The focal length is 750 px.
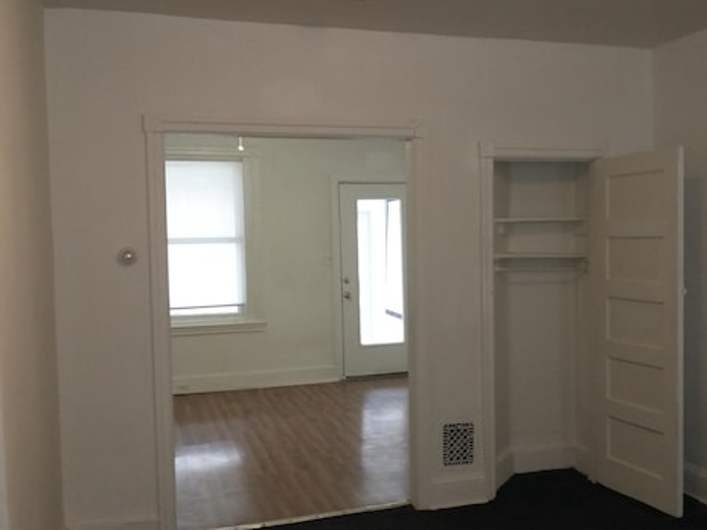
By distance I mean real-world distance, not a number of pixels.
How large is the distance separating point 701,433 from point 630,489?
0.50 meters

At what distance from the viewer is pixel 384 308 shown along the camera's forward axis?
7.90 meters

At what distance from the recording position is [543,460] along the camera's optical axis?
4513mm

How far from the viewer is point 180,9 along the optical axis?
356cm

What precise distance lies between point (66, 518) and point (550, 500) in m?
2.46

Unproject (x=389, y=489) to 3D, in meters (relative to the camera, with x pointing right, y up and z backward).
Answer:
(0.21, -1.30, -4.32)

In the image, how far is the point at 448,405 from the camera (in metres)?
4.04

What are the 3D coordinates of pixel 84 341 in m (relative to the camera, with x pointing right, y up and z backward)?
(-1.24, -0.36, -3.56)

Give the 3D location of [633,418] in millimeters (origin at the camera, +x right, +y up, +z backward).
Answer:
(1523, -834, -3987)

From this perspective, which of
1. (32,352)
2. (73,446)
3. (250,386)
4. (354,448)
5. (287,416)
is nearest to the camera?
(32,352)

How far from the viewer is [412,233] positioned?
13.2 feet

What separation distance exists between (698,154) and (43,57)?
10.8 ft

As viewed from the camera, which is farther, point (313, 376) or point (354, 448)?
point (313, 376)

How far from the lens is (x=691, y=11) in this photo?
3.58 meters

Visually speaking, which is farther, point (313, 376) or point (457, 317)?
point (313, 376)

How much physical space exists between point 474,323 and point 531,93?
132 cm

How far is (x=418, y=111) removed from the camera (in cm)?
397

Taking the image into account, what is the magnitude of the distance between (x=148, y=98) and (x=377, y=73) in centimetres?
114

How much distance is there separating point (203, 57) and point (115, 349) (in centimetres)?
146

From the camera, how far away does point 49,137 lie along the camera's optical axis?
11.4ft

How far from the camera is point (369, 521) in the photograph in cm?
384

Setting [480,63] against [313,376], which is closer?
[480,63]

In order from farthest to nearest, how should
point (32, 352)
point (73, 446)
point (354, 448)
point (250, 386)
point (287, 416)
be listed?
point (250, 386) > point (287, 416) > point (354, 448) > point (73, 446) > point (32, 352)
